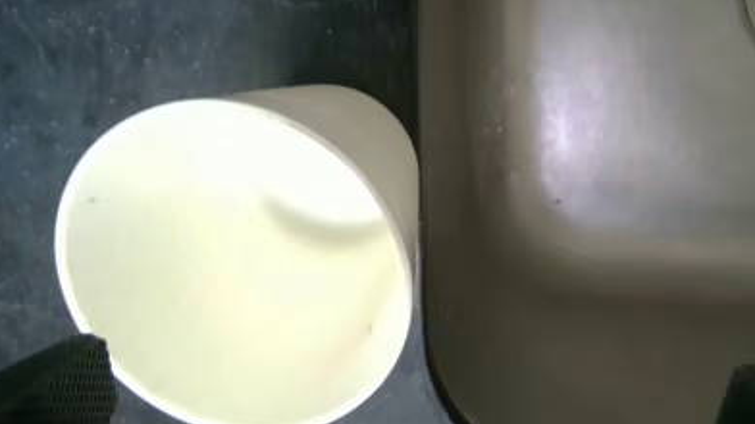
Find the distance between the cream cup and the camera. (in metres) The range from the camera to the cream cup is 0.177 metres.
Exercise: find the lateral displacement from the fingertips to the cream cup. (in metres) The lateral shift required before the jaws line up with the cream cup is 0.049 metres left.
